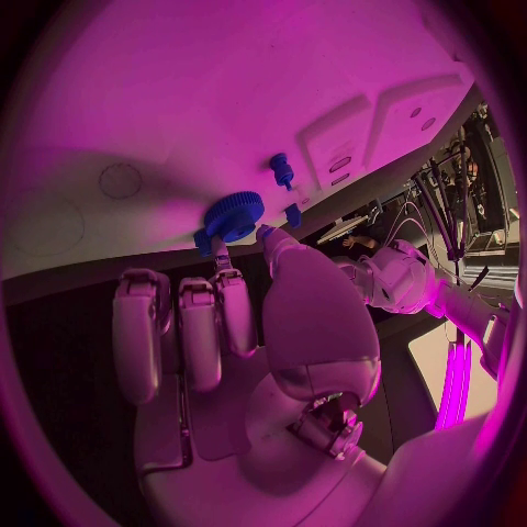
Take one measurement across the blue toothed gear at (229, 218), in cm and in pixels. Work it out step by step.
Actual size ≈ 5.9 cm
Edge pixels: (205, 227), (264, 207)
Size in pixels = √((264 - 205)² + (227 - 207)²) = 62 px
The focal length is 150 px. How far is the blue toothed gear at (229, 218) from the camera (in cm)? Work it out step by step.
Depth = focal length · actual size / size in pixels = 150 · 5.9 / 62 = 14.3 cm
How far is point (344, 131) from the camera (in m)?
0.088
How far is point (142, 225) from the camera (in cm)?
10.3
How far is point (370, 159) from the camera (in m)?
0.143
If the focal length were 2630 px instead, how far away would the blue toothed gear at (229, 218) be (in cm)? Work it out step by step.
Depth = focal length · actual size / size in pixels = 2630 · 5.9 / 62 = 250.3 cm
